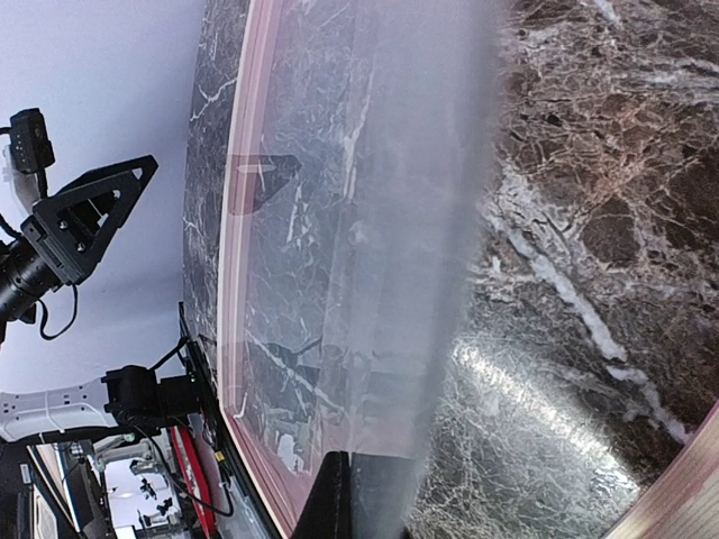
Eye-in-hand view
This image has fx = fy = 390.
### At what distance from the camera does the surface at 78,416 appear?
~42.0 cm

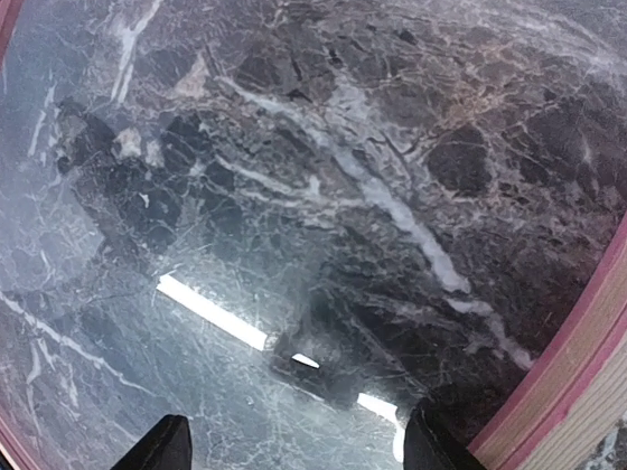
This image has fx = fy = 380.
### At what distance from the camera does the surface at 118,291 appear?
~13.6 cm

